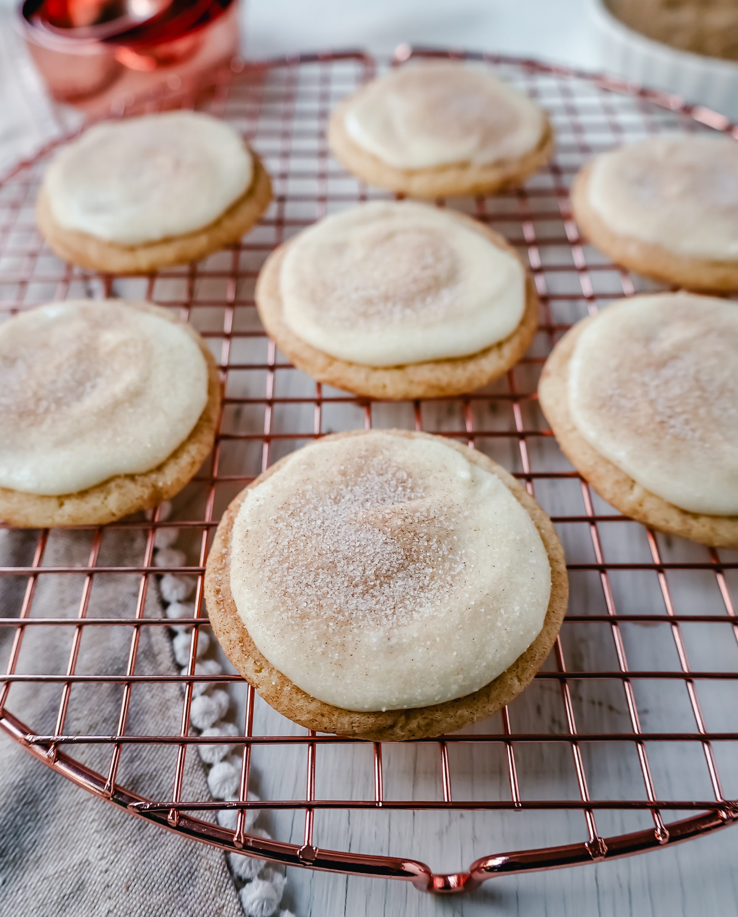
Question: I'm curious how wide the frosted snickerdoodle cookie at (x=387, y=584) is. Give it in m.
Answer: About 0.075 metres.

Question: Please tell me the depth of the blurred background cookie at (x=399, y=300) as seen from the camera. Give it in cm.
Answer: About 25.4 centimetres.

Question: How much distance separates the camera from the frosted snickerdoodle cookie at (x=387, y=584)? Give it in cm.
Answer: About 20.4 centimetres.

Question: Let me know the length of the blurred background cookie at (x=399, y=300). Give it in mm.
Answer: About 72 millimetres.

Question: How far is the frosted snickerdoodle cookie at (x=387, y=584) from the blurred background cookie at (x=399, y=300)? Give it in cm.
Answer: About 8.3 centimetres.

